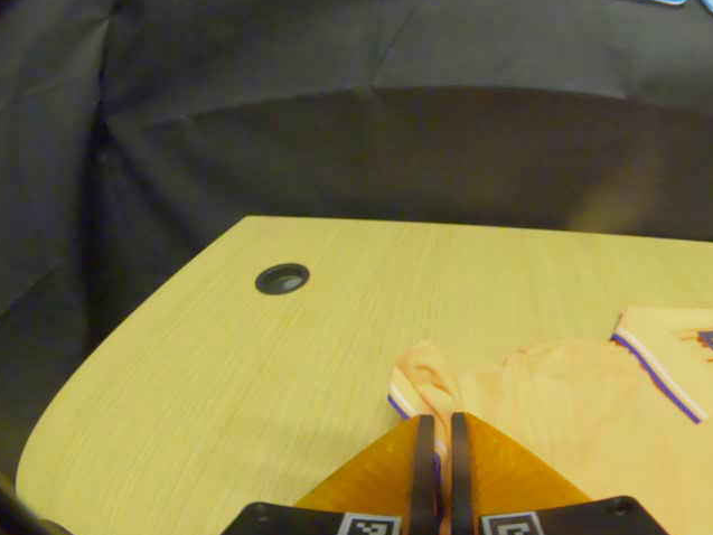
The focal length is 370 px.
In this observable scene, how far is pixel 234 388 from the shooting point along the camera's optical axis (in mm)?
233

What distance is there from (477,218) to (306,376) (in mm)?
327

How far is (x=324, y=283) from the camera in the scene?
0.336m

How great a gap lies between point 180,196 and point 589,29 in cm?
70.3

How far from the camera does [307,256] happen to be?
0.385 meters

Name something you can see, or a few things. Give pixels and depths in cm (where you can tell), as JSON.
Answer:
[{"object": "orange polo shirt", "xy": [709, 438]}, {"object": "wooden table", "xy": [227, 382], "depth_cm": 23.9}]

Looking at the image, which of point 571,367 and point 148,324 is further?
point 148,324

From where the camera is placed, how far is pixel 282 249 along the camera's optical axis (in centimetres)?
40.7

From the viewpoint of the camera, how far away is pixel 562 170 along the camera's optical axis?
36.8 cm

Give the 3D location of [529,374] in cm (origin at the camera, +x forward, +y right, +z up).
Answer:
(18.8, 10.1, -7.5)

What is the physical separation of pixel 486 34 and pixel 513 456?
1.493 ft

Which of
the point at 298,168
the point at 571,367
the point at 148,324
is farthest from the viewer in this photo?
the point at 298,168

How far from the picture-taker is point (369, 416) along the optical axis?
0.663ft

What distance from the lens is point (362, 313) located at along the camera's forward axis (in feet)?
0.955

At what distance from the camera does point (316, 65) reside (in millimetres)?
411

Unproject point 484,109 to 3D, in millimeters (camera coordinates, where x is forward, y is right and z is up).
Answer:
(365, 142, 215)

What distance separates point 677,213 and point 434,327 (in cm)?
38.6

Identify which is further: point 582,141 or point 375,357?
point 582,141
